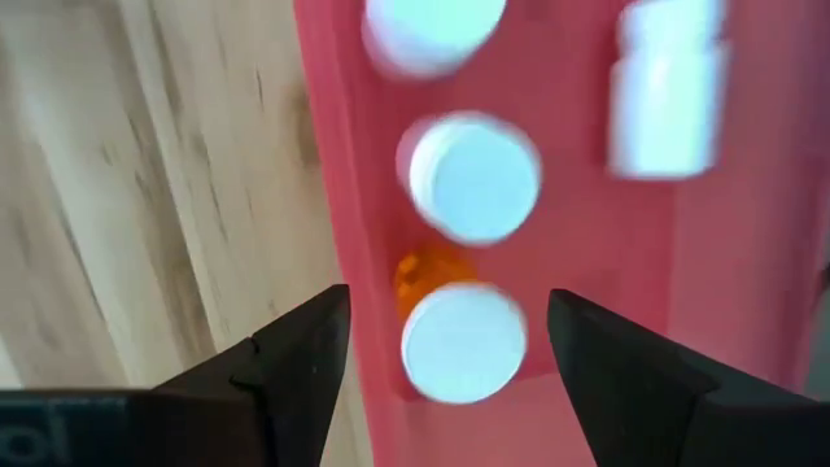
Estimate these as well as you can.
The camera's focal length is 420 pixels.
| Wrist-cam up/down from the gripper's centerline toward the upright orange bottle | Down |
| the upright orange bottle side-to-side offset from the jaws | Right 6 mm |
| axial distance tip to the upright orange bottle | 29 mm |
